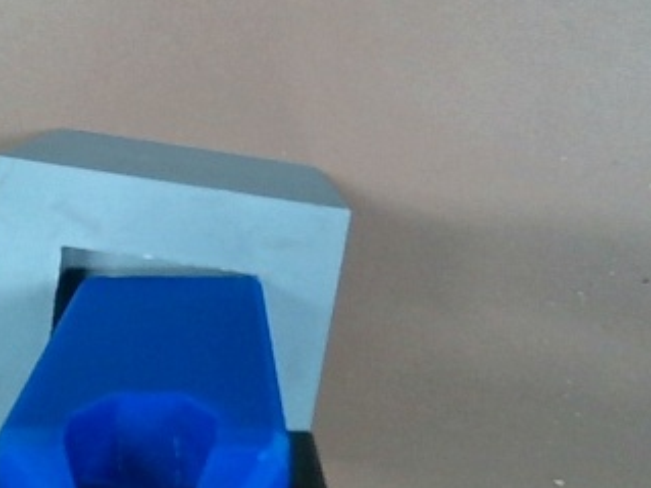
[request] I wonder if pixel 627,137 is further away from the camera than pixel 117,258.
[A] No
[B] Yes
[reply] [B] Yes
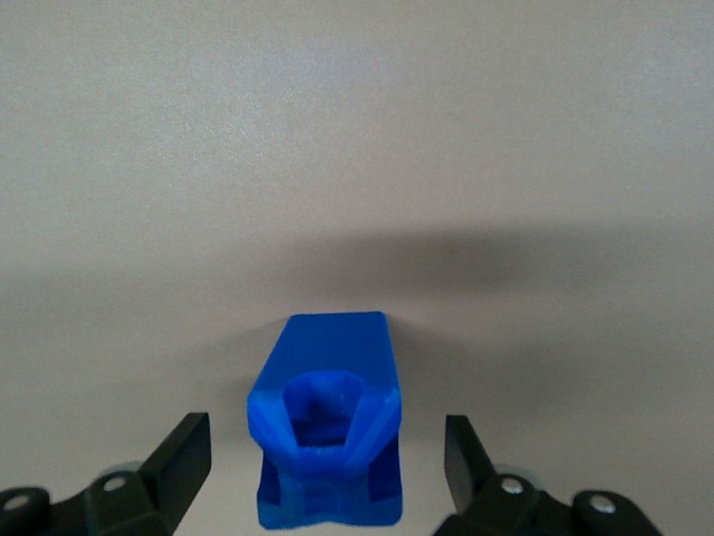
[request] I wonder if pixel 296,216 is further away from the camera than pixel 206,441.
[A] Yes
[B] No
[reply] [A] Yes
